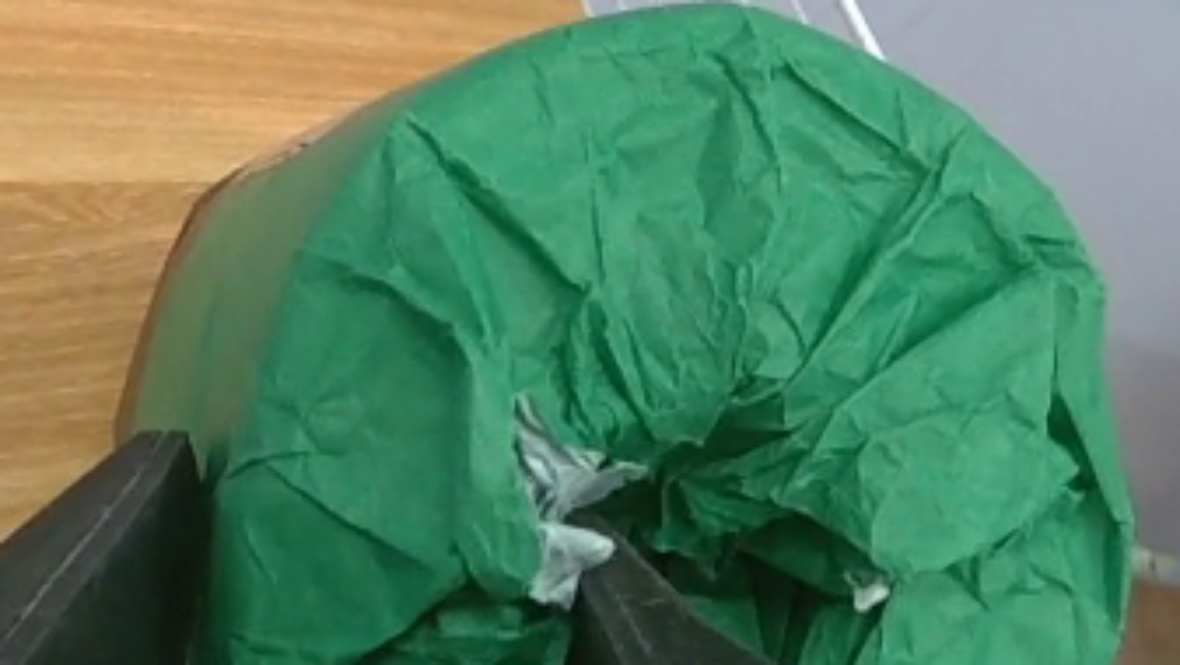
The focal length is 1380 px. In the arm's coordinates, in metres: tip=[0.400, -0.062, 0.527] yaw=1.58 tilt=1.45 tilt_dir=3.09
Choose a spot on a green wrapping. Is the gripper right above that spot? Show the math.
Green wrapping: at (684, 239)
Spot straight below the gripper: (367, 549)
Error right in the picture ≈ 0.012 m
Error up in the picture ≈ 0.014 m
Picture right, in the arm's axes = (cos(yaw), sin(yaw)) = (cos(1.58), sin(1.58)) = (-0.009, 1.000)
Picture up, in the arm's axes = (-sin(yaw), cos(yaw)) = (-1.000, -0.009)
Move = error right × picture right + error up × picture up = 0.012 × (-0.009, 1.000) + 0.014 × (-1.000, -0.009) = (-0.014, 0.012) m
New position = tip + move = (0.400, -0.062) + (-0.014, 0.012) = (0.386, -0.050) m
Distance to move = √((-0.014)² + 0.012²) = 0.018 m
Lined up (within 0.02 m)? 0.018 < 0.02, so yes
